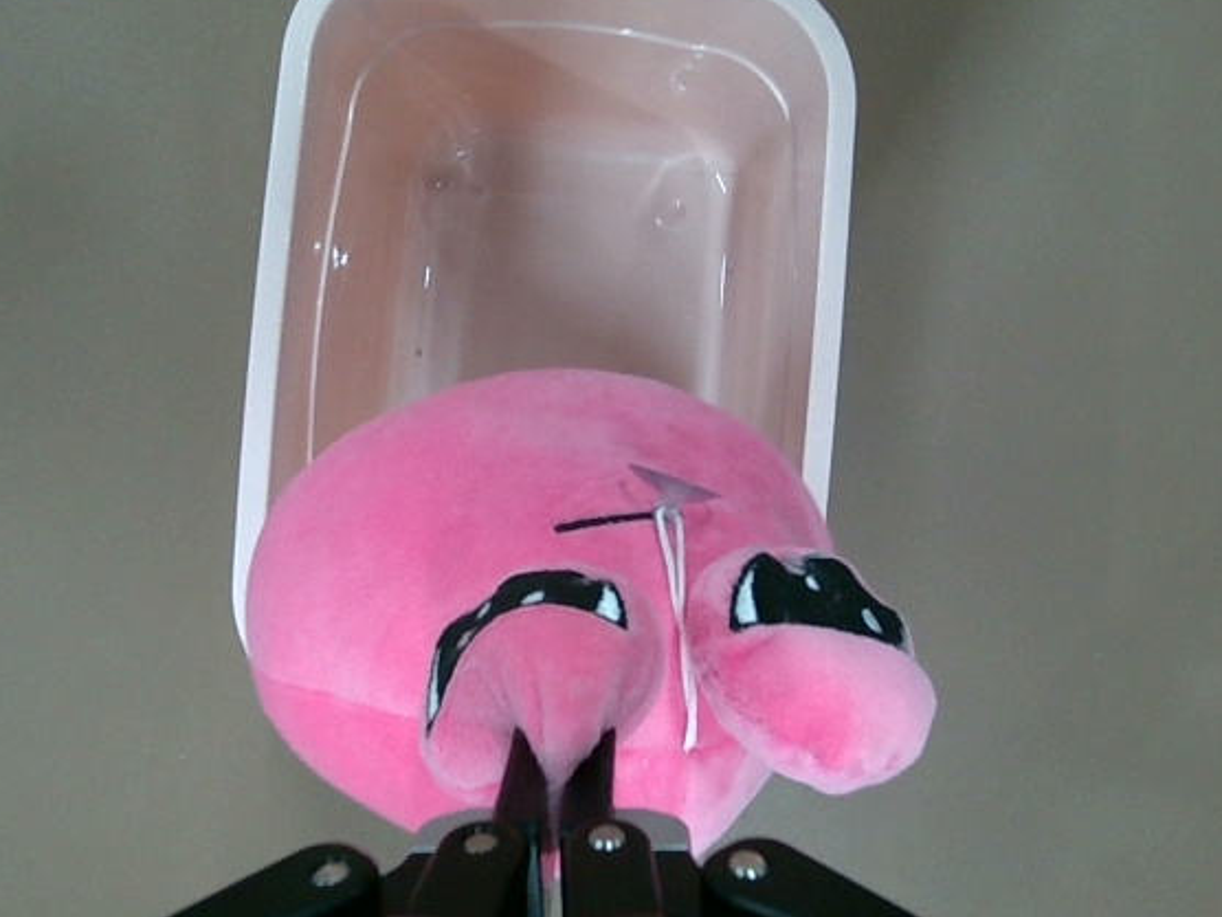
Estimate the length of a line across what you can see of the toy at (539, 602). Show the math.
Real size ≈ 16.5 cm
Edge pixels: (251, 580), (904, 630)
Size in the image = √((904 − 251)² + (630 − 580)²) = 655 px
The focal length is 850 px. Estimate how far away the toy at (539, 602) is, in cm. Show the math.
Distance = focal length × real size ÷ size in the image = 850 × 16.5 ÷ 655 = 21.4 cm
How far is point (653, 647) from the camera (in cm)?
17.3
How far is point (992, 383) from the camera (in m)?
0.494
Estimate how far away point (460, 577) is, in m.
0.201
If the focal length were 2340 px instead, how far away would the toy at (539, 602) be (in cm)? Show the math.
Distance = focal length × real size ÷ size in the image = 2340 × 16.5 ÷ 655 = 58.9 cm
